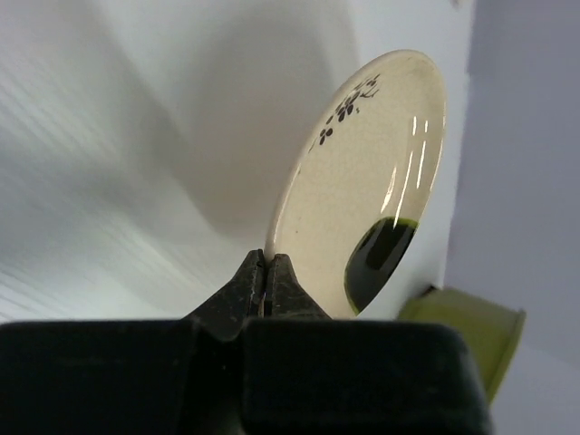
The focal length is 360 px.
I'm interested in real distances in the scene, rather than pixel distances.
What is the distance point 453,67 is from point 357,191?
0.974ft

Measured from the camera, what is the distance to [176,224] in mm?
176

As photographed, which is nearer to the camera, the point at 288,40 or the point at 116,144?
the point at 116,144

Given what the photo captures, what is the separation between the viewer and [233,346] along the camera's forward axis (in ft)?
0.157

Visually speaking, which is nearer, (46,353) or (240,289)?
(46,353)

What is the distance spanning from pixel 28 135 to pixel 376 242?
0.628 ft

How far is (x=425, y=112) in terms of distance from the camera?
19.9 cm

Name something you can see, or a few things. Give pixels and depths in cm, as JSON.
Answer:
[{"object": "plate", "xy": [362, 181], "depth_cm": 19.8}]

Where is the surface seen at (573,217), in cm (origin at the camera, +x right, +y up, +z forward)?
(46.6, 0.5, 56.4)

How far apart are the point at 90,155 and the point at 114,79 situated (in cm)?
3.0

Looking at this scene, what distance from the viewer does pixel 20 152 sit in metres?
0.116

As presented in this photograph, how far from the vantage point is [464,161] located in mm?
615

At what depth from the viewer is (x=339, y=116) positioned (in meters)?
0.157

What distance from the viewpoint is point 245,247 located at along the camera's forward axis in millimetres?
224

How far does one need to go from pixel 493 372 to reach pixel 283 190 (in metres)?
0.522

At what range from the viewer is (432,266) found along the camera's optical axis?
690mm

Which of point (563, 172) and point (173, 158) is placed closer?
point (173, 158)

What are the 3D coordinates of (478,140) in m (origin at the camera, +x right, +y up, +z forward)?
(0.312, 0.130, 0.565)
